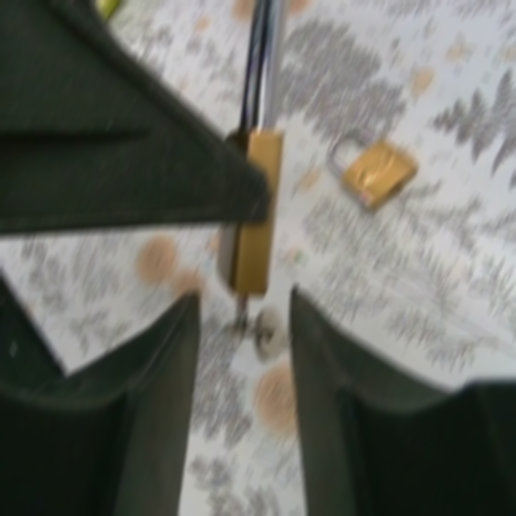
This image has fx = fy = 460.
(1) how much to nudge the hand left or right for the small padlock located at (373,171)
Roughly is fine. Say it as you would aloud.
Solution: right: eight centimetres
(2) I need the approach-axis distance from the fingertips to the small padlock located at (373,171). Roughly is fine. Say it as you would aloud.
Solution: thirteen centimetres
